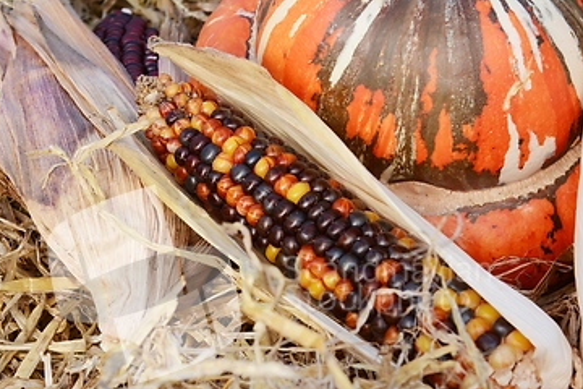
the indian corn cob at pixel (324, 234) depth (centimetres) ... 23.2
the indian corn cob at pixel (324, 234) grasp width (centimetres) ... 3.0
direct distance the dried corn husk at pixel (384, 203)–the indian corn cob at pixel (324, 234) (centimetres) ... 2.3
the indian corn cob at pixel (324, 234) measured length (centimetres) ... 13.9
